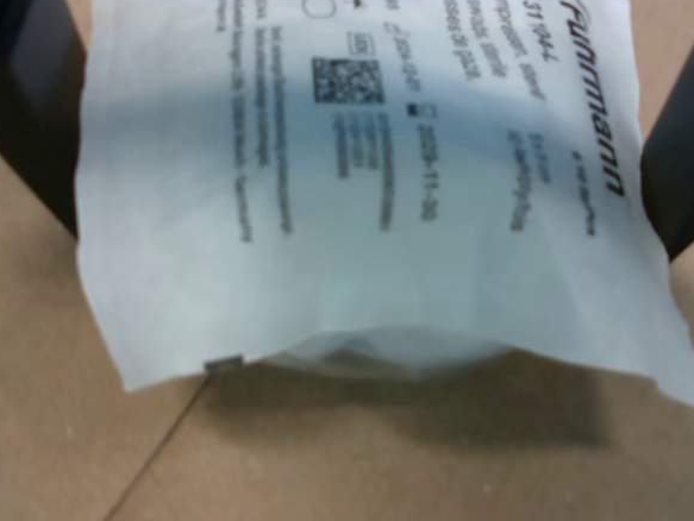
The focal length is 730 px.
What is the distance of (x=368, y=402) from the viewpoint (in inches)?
4.28

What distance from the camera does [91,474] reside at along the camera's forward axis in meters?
0.102

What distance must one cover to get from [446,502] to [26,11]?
0.268 feet

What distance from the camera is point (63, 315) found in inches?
4.45

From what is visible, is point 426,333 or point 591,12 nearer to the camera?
point 426,333

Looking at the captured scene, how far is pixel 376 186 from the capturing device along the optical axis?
0.275 feet

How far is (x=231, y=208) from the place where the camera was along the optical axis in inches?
3.25

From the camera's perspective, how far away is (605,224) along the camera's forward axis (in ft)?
0.296

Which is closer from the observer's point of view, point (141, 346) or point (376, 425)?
point (141, 346)

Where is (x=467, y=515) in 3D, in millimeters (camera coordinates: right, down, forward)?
(16, 35, 102)

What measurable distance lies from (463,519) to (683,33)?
11.0cm

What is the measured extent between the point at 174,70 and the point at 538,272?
0.166ft

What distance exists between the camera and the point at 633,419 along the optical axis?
0.360 feet

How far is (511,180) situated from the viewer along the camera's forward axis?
0.281ft

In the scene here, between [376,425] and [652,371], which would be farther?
[376,425]

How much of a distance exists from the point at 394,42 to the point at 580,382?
58 millimetres

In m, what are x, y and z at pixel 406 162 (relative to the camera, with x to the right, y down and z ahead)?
(0.007, -0.011, 0.084)

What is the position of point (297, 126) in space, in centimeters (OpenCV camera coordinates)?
(-0.6, -1.6, 8.5)

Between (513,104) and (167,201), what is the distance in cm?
4.4

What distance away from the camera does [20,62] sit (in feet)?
0.274
